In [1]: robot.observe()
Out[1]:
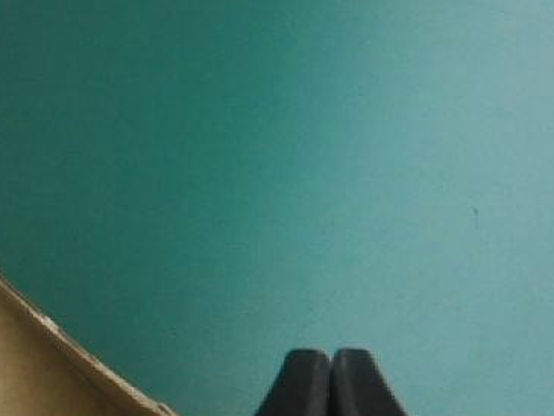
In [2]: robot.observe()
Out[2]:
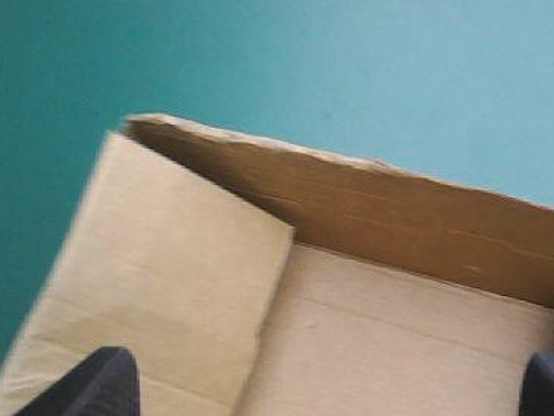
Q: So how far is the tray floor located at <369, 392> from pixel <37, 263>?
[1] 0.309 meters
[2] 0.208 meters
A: [2]
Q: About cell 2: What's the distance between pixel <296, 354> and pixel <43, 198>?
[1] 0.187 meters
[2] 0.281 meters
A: [1]
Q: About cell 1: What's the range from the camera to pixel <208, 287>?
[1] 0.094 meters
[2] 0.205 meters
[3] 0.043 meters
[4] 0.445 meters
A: [4]
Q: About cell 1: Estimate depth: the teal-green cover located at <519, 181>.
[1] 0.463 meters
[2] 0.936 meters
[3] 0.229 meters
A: [1]
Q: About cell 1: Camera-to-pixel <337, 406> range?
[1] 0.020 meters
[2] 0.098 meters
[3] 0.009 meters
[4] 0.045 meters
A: [2]
